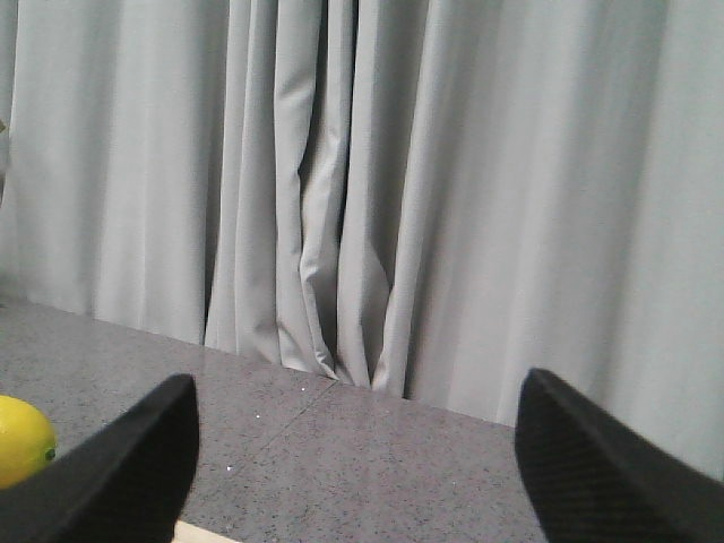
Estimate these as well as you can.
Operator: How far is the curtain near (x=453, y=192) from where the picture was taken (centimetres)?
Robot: 64.6
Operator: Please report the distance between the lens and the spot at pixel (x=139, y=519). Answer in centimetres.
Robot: 8.7
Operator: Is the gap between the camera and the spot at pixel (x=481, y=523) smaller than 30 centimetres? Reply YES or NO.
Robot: NO
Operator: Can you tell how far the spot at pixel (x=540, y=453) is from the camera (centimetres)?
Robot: 10.5
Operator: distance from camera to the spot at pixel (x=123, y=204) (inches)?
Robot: 31.5
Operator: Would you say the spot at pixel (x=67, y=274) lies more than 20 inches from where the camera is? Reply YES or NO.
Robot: YES
